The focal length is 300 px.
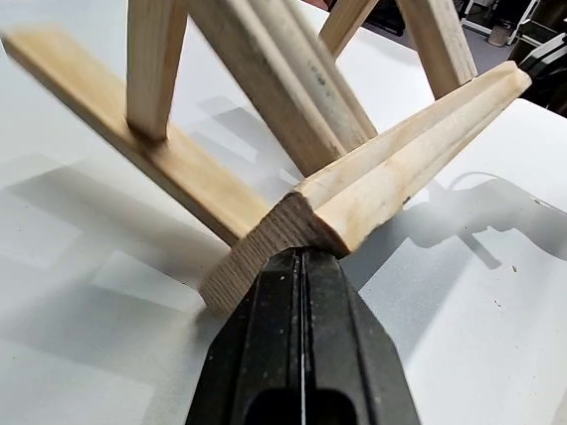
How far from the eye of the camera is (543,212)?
31.3 centimetres

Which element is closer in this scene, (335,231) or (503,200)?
(335,231)

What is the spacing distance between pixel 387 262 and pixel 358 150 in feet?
0.487

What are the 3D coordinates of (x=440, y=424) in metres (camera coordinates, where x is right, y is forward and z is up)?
(0.086, 0.155, -0.117)

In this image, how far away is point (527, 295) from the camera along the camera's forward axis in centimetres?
23.1

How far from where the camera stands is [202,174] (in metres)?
0.194

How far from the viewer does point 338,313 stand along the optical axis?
0.206ft

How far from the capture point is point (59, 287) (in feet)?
0.600

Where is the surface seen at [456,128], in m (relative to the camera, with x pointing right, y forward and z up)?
(0.085, 0.149, 0.041)

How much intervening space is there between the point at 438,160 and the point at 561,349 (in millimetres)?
188

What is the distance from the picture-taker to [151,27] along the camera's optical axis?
134 millimetres

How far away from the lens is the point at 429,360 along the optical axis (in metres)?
0.181

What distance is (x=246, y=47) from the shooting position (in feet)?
0.364

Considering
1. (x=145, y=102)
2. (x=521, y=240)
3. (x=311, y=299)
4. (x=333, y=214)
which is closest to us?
(x=311, y=299)

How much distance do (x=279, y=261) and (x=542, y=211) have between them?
36.4 cm

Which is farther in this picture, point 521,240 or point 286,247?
point 521,240

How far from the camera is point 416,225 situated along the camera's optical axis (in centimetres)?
27.1

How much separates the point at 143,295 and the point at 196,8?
0.153 metres

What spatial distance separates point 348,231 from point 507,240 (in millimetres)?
268

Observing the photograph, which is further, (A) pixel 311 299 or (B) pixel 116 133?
(B) pixel 116 133

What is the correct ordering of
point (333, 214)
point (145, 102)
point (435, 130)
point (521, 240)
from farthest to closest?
point (521, 240) → point (145, 102) → point (435, 130) → point (333, 214)

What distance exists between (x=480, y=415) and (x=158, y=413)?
17.6 centimetres

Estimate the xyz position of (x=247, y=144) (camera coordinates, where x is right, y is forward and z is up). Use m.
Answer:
(-0.037, 0.317, 0.069)
